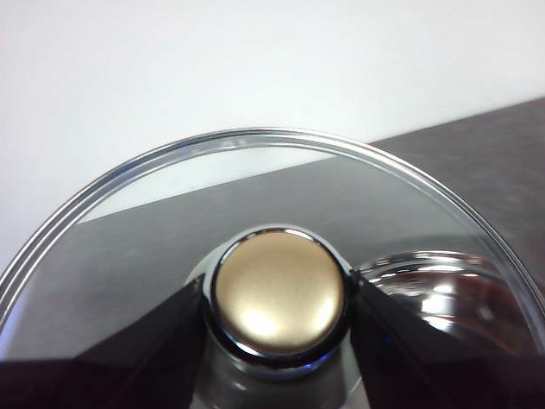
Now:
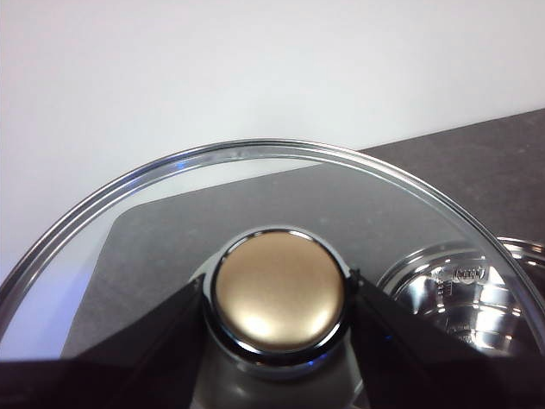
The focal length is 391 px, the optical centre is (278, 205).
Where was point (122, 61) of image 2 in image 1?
[43, 73]
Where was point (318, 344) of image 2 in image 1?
moved
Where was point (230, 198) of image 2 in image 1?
[172, 214]
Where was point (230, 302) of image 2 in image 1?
moved
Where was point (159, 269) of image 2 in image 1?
[93, 297]
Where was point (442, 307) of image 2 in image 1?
hidden
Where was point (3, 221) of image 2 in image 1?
out of view
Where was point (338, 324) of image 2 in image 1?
moved
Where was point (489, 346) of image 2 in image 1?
hidden
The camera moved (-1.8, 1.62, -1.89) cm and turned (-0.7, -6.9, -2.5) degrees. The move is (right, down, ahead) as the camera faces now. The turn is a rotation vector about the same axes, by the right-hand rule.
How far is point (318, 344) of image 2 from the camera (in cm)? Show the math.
Same point in image 1: it moved, so can't triangulate
Depth ≈ 9.3 cm
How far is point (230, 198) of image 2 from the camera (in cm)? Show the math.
Same point in image 1: (172, 214)
Lens distortion: small
Without the rotation = (172, 214) rotated by (0.7, 6.9, 2.5) degrees = (221, 206)
Shift in x = 221 − 230 = -9 px, too small to triangulate
Depth ≈ 85.2 cm
